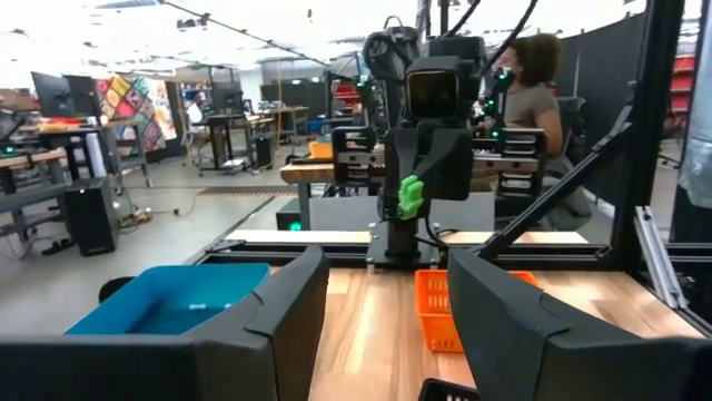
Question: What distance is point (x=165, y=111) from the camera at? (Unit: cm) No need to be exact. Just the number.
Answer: 520

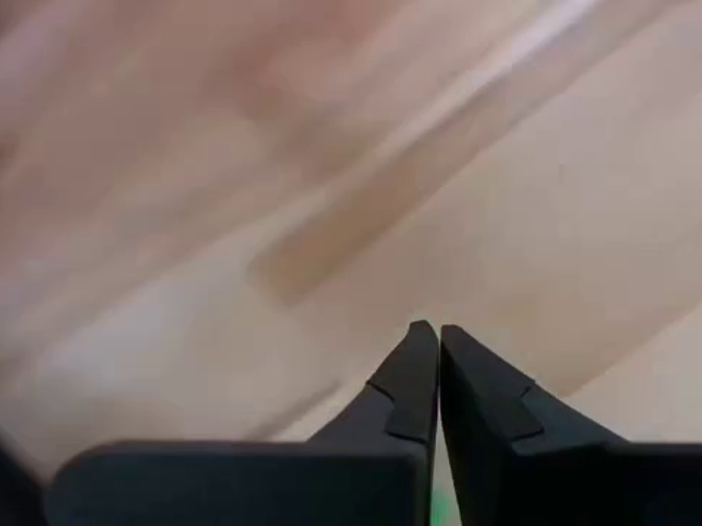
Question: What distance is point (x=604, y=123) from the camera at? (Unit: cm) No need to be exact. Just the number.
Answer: 12

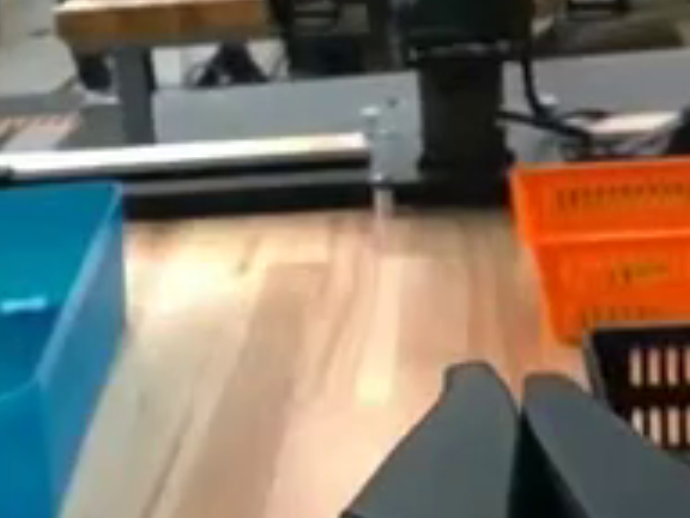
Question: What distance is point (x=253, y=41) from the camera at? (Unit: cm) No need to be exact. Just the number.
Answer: 180

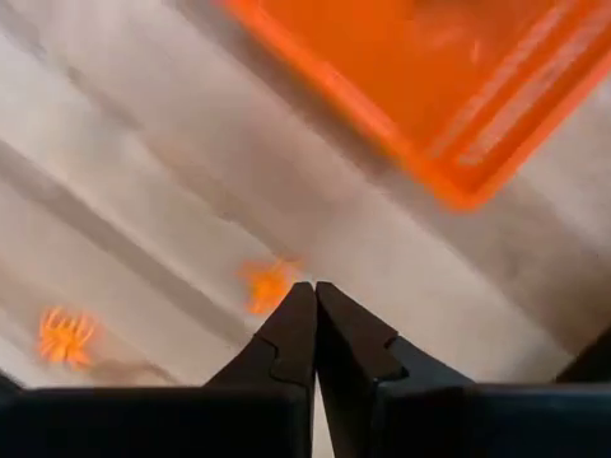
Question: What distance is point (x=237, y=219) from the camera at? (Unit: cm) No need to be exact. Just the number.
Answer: 18

